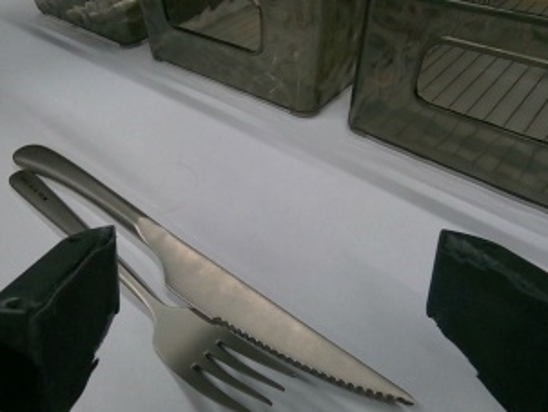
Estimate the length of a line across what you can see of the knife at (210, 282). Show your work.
Actual size ≈ 2.0 cm
Endpoints: (195, 306), (221, 267)
Size in pixels = √((221 - 195)² + (306 - 267)²) = 47 px
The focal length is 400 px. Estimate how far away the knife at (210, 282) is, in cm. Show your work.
Distance = focal length × actual size / size in pixels = 400 × 2.0 / 47 = 17.0 cm
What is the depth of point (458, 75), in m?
0.253
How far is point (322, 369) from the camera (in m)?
0.134
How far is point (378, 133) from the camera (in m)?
0.213
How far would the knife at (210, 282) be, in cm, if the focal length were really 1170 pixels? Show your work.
Distance = focal length × actual size / size in pixels = 1170 × 2.0 / 47 = 49.8 cm
